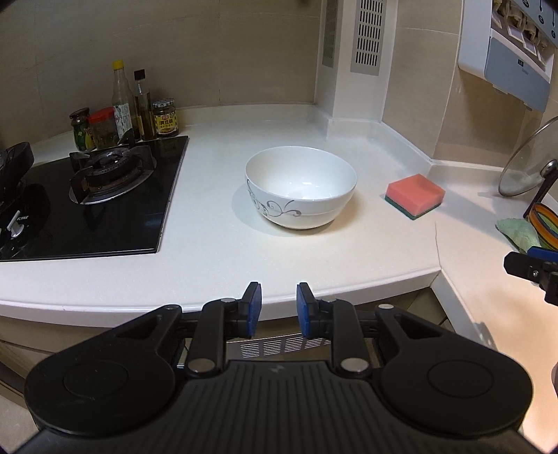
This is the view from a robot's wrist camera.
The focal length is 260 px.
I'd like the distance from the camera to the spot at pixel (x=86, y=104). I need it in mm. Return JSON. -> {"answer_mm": 555}
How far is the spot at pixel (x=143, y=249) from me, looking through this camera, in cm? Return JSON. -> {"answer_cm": 31.8}
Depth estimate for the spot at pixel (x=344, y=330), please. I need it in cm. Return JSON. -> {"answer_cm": 7.7}
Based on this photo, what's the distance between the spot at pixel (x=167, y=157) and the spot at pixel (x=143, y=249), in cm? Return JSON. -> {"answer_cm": 28.8}
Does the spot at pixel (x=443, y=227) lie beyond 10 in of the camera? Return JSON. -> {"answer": true}
